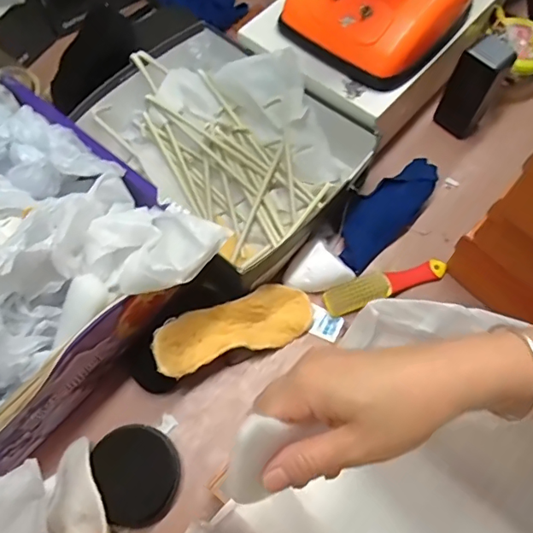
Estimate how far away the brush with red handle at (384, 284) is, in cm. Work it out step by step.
Endpoints: (325, 308), (445, 262)
Actual size ≈ 15.6 cm
Apparent size = √((445 − 325)² + (308 − 262)²) = 129 px
Focal length ≈ 510 px
Distance from the camera = focal length × actual size / apparent size = 510 × 15.6 / 129 = 61.7 cm
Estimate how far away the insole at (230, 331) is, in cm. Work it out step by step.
Endpoints: (151, 352), (311, 304)
Actual size ≈ 18.5 cm
Apparent size = √((311 − 151)² + (352 − 304)²) = 167 px
Distance from the camera = focal length × actual size / apparent size = 510 × 18.5 / 167 = 56.5 cm
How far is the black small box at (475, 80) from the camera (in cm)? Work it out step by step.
Endpoints: (500, 35), (447, 131)
Actual size ≈ 14.7 cm
Apparent size = √((500 − 447)² + (131 − 35)²) = 110 px
Distance from the camera = focal length × actual size / apparent size = 510 × 14.7 / 110 = 68.2 cm
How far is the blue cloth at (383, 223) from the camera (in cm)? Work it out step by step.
Endpoints: (339, 258), (436, 166)
Actual size ≈ 16.9 cm
Apparent size = √((436 − 339)² + (258 − 166)²) = 134 px
Distance from the camera = focal length × actual size / apparent size = 510 × 16.9 / 134 = 64.3 cm
